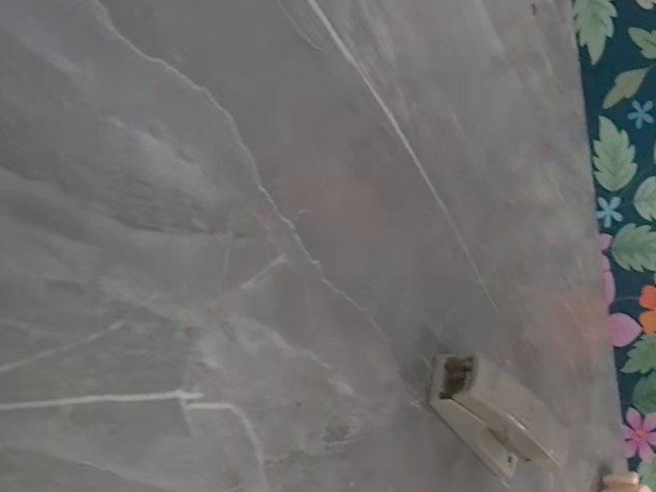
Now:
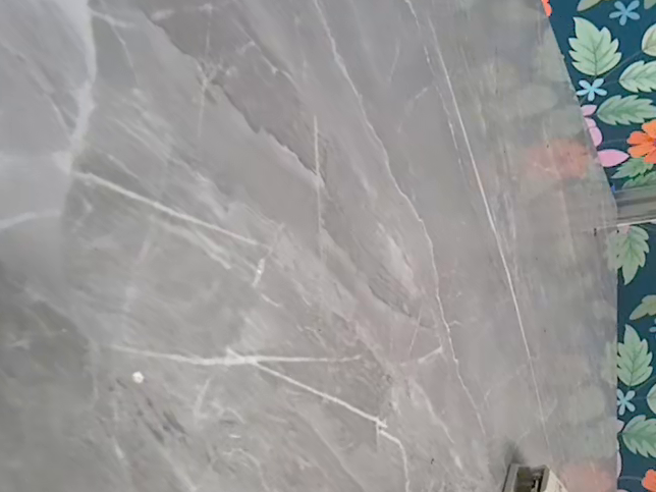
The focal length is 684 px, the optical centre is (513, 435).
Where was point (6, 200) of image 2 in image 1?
out of view
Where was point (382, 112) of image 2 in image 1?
out of view
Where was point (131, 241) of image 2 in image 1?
out of view
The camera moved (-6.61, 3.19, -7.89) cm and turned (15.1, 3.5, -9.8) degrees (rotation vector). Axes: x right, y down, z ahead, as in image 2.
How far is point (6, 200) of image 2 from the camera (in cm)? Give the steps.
Same point in image 1: out of view, so can't triangulate
Depth by eye ≈ 15.0 cm
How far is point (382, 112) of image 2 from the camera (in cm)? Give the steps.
Same point in image 1: out of view, so can't triangulate
Depth by eye ≈ 31.0 cm
